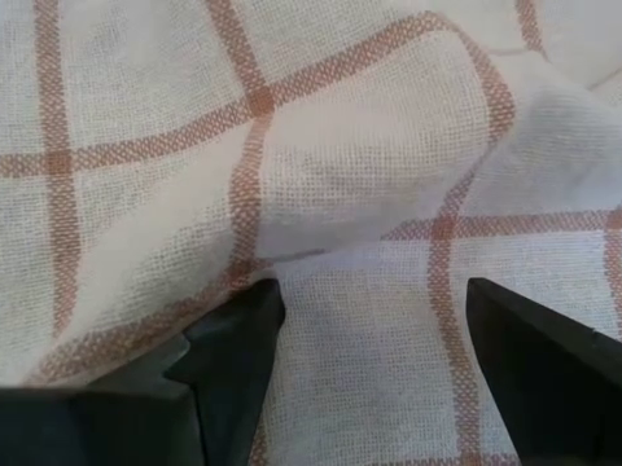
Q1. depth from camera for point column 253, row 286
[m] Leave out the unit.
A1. 0.097

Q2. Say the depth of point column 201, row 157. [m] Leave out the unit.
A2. 0.101

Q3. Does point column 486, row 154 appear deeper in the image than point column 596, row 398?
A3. yes

